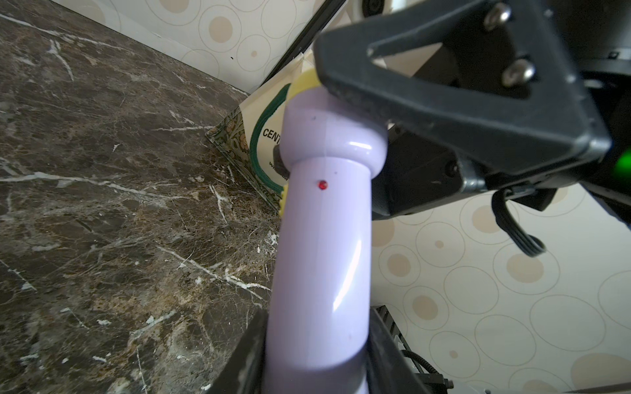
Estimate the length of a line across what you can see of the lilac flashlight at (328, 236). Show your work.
Actual span ≈ 3.3 cm
Edges: (279, 233), (371, 239)
Apparent span = sqrt((371 - 279)^2 + (239 - 233)^2) = 92 px
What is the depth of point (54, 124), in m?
0.251
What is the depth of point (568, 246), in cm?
42.9
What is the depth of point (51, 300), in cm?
18.1
